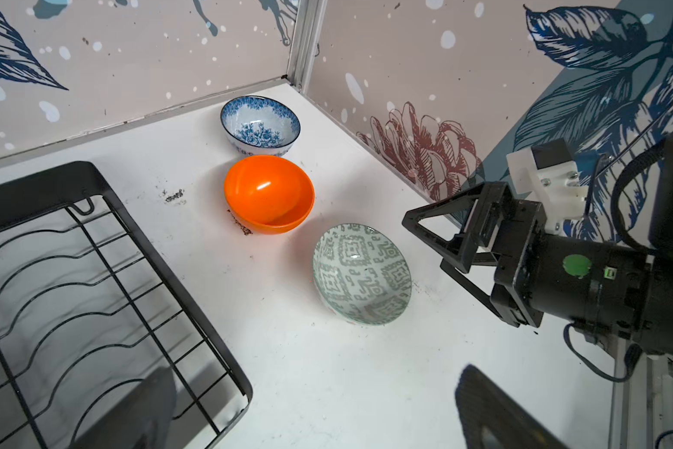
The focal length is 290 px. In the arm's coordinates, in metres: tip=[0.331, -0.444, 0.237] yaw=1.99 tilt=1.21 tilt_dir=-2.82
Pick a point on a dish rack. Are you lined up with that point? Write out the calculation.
Dish rack: at (48, 306)
Going straight down, the gripper lands at: (249, 447)
Offset right in the image ~ -0.205 m
Offset up in the image ~ 0.097 m
Image right, in the arm's axes = (cos(yaw), sin(yaw)) = (cos(1.99), sin(1.99)) = (-0.407, 0.913)
Image up, in the arm's axes = (-sin(yaw), cos(yaw)) = (-0.913, -0.407)
Move = offset right * image right + offset up * image up = -0.205 * (-0.407, 0.913) + 0.097 * (-0.913, -0.407) = (-0.005, -0.227) m
New position = tip + move = (0.331, -0.444) + (-0.005, -0.227) = (0.326, -0.671) m
Length of the move = sqrt((-0.005)**2 + (-0.227)**2) = 0.227 m
Lined up (within 0.02 m)? 0.227 >= 0.02, so no
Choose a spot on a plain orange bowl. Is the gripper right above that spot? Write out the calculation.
Plain orange bowl: at (270, 192)
Going straight down, the gripper lands at: (249, 447)
Offset right in the image ~ -0.012 m, after correcting for the viewing angle (in raw pixels, the point is right of the landing spot)
Offset up in the image ~ 0.263 m
Image right, in the arm's axes = (cos(yaw), sin(yaw)) = (cos(1.99), sin(1.99)) = (-0.407, 0.913)
Image up, in the arm's axes = (-sin(yaw), cos(yaw)) = (-0.913, -0.407)
Move = offset right * image right + offset up * image up = -0.012 * (-0.407, 0.913) + 0.263 * (-0.913, -0.407) = (-0.235, -0.118) m
New position = tip + move = (0.331, -0.444) + (-0.235, -0.118) = (0.096, -0.562) m
Length of the move = sqrt((-0.235)**2 + (-0.118)**2) = 0.263 m
Lined up (within 0.02 m)? 0.263 >= 0.02, so no
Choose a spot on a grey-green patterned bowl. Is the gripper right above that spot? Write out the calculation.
Grey-green patterned bowl: at (359, 266)
Going straight down, the gripper lands at: (249, 447)
Offset right in the image ~ 0.116 m
Offset up in the image ~ 0.179 m
Image right, in the arm's axes = (cos(yaw), sin(yaw)) = (cos(1.99), sin(1.99)) = (-0.407, 0.913)
Image up, in the arm's axes = (-sin(yaw), cos(yaw)) = (-0.913, -0.407)
Move = offset right * image right + offset up * image up = 0.116 * (-0.407, 0.913) + 0.179 * (-0.913, -0.407) = (-0.211, 0.033) m
New position = tip + move = (0.331, -0.444) + (-0.211, 0.033) = (0.120, -0.411) m
Length of the move = sqrt((-0.211)**2 + 0.033**2) = 0.214 m
Lined up (within 0.02 m)? 0.214 >= 0.02, so no
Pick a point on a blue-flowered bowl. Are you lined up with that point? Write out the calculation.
Blue-flowered bowl: at (261, 125)
Going straight down, the gripper lands at: (249, 447)
Offset right in the image ~ -0.041 m, after correcting for the viewing angle (in raw pixels, the point is right of the landing spot)
Offset up in the image ~ 0.404 m
Image right, in the arm's axes = (cos(yaw), sin(yaw)) = (cos(1.99), sin(1.99)) = (-0.407, 0.913)
Image up, in the arm's axes = (-sin(yaw), cos(yaw)) = (-0.913, -0.407)
Move = offset right * image right + offset up * image up = -0.041 * (-0.407, 0.913) + 0.404 * (-0.913, -0.407) = (-0.352, -0.202) m
New position = tip + move = (0.331, -0.444) + (-0.352, -0.202) = (-0.021, -0.646) m
Length of the move = sqrt((-0.352)**2 + (-0.202)**2) = 0.406 m
Lined up (within 0.02 m)? 0.406 >= 0.02, so no
